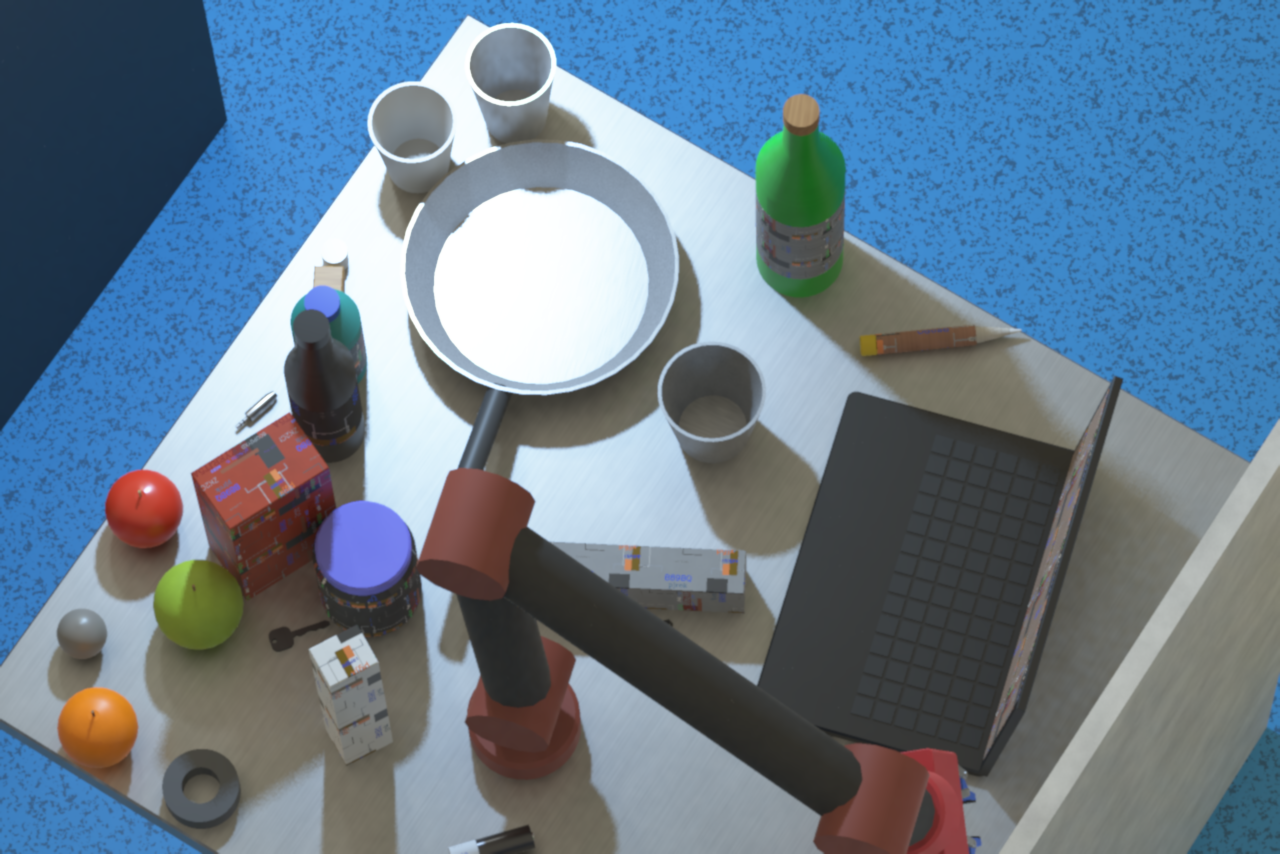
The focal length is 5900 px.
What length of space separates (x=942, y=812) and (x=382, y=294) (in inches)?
30.14

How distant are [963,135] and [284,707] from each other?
118.7cm

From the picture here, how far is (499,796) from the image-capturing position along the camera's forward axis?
4951 millimetres

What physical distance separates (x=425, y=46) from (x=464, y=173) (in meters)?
0.792

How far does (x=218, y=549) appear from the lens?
196.68 inches

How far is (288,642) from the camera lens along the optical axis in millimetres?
5002

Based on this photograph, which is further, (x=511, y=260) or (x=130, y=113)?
(x=130, y=113)

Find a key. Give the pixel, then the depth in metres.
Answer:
(288, 635), 5.005 metres

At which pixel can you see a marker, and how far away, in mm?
[929, 339], 5080 mm

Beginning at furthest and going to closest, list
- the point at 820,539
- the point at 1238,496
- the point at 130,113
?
the point at 130,113 → the point at 820,539 → the point at 1238,496

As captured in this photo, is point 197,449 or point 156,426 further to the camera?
point 156,426

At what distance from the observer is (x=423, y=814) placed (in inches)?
194.73

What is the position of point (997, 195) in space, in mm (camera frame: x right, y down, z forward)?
(353, -229, 5824)

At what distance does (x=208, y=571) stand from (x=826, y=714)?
0.533 meters

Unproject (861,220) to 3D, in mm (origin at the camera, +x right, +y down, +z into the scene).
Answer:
(218, -204, 5817)

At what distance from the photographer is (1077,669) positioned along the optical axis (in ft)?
16.345

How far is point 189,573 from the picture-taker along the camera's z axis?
4959mm

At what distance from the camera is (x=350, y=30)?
590.6cm

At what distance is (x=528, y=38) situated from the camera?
5111 mm
